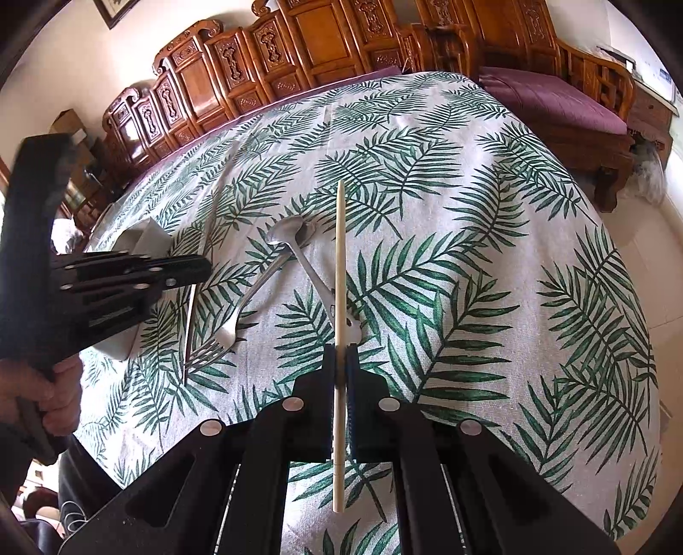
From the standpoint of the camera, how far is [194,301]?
0.253m

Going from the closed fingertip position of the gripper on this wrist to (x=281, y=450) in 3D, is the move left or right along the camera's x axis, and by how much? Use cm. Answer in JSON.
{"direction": "left", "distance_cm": 1.7}

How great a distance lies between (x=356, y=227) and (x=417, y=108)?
28.5cm

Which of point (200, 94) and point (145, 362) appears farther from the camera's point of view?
point (200, 94)

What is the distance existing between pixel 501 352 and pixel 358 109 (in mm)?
445

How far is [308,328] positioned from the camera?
196 mm

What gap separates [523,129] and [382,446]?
0.408 metres

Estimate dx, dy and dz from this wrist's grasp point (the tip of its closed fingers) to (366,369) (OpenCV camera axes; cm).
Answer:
(1.6, 1.7, 3.8)

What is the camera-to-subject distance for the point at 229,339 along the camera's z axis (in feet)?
0.699

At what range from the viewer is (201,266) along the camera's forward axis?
0.172 meters

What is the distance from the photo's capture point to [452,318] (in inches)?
6.53

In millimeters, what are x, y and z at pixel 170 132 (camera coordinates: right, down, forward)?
(-1048, -960, 1158)

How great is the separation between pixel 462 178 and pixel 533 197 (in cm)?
7.7

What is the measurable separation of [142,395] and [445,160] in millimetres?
426

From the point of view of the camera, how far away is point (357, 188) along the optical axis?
0.266m

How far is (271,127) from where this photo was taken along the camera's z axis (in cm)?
46.8

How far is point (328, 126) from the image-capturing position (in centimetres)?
38.0

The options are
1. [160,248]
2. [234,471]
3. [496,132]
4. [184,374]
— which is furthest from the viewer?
[160,248]

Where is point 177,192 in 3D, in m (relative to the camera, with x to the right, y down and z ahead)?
(-0.345, -0.202, 0.454)

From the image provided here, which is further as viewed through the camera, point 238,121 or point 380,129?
point 238,121

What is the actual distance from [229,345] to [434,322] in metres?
0.166

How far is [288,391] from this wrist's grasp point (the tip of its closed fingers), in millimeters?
69

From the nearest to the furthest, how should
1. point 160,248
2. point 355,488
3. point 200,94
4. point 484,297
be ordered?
point 355,488, point 484,297, point 160,248, point 200,94

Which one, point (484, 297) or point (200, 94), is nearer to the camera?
point (484, 297)

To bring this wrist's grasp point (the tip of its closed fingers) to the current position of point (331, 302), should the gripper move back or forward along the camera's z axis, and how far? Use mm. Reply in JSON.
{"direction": "forward", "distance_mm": 72}

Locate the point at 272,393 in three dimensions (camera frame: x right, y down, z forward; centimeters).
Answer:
(-4.9, 7.6, 17.6)

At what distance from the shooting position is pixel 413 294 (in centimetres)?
18.4
